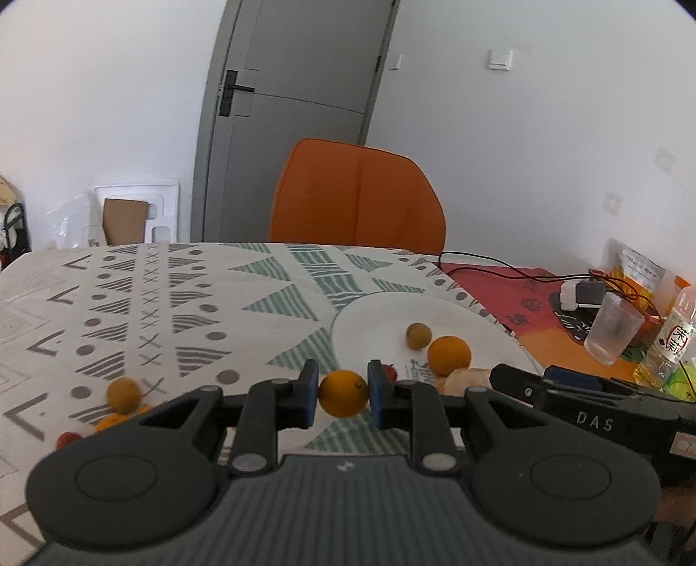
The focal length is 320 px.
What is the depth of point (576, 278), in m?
0.627
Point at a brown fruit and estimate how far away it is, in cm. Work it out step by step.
Position in the image: (419, 336)
Opposite edges: (418, 322), (418, 350)
Apparent size = 350 - 322 = 28 px
Real size: about 2.8 cm
Distance from the camera = focal length * real size / apparent size = 320 * 2.8 / 28 = 32.0 cm
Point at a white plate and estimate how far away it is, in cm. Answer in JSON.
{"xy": [478, 321], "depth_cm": 34.2}
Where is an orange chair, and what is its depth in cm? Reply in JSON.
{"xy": [356, 195], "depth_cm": 79.5}
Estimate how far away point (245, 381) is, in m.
0.244
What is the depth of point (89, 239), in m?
1.093
